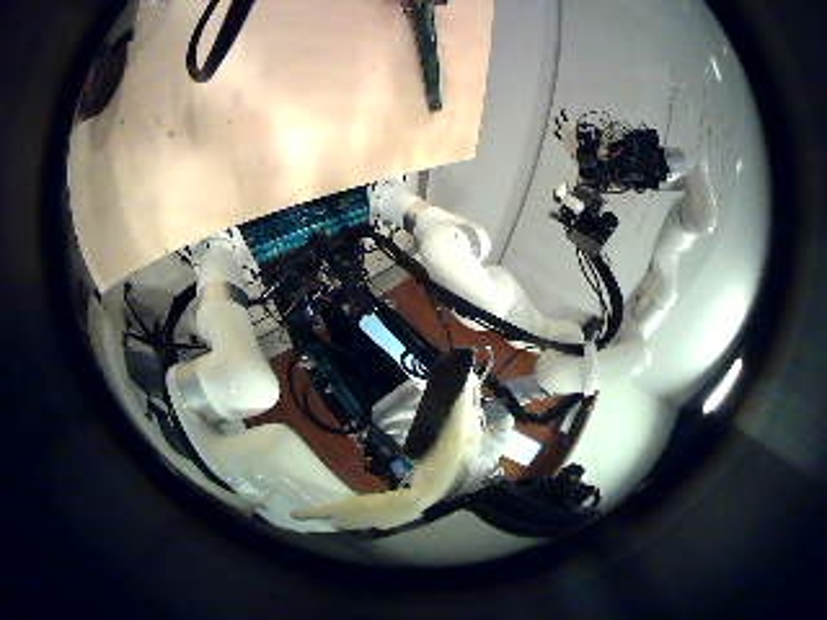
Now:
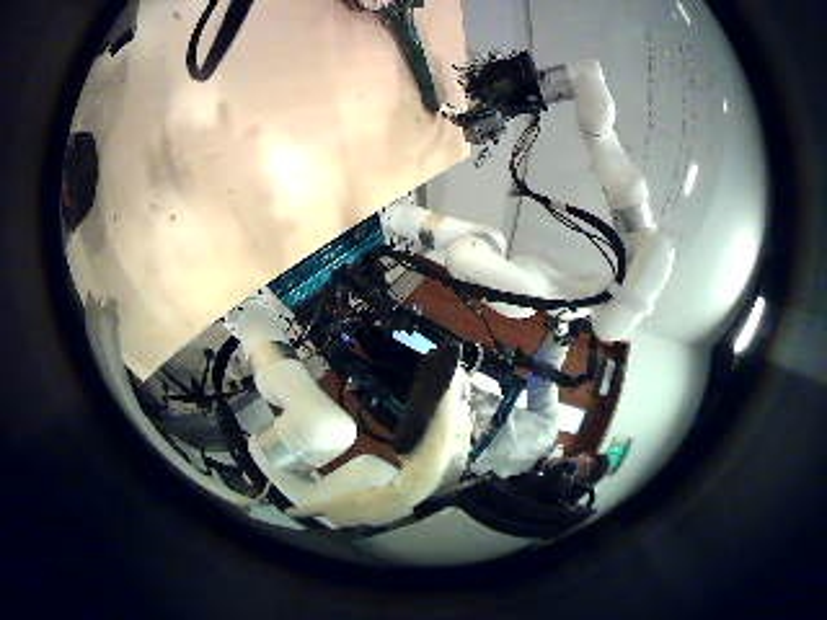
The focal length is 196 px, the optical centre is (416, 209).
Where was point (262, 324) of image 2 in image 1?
[222, 263]
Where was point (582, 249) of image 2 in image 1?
[569, 278]
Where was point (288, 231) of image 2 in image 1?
[272, 178]
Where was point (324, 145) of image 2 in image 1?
[325, 107]
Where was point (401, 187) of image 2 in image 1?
[395, 165]
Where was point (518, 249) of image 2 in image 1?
[505, 266]
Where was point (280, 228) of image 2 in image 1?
[266, 174]
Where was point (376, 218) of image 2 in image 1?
[364, 192]
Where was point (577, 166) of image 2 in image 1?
hidden
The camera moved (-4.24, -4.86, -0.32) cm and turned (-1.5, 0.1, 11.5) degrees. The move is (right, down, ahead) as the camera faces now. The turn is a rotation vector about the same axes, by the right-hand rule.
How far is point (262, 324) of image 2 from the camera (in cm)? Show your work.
Same point in image 1: (222, 263)
Lens distortion: too large to triangulate
Depth by eye ≈ 26.3 cm
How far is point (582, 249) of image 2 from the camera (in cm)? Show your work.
Same point in image 1: (569, 278)
Lens distortion: too large to triangulate
Depth by eye ≈ 97.0 cm
